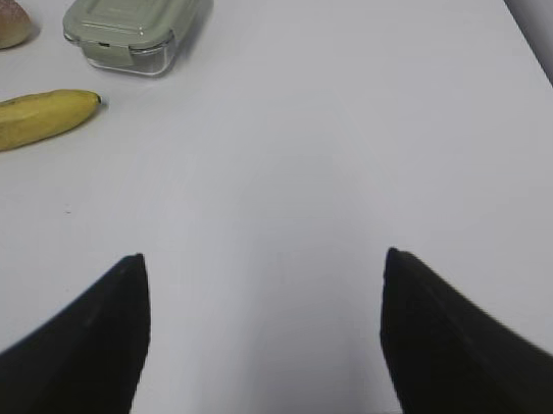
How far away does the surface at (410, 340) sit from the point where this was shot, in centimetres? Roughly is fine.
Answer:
about 10 centimetres
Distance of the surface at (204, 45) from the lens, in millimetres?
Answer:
about 506 millimetres
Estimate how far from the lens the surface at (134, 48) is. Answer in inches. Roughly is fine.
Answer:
about 17 inches
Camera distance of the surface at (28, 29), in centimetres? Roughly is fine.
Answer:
about 50 centimetres
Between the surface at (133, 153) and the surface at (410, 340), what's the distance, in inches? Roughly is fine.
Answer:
about 15 inches
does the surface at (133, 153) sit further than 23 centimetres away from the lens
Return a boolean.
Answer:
true
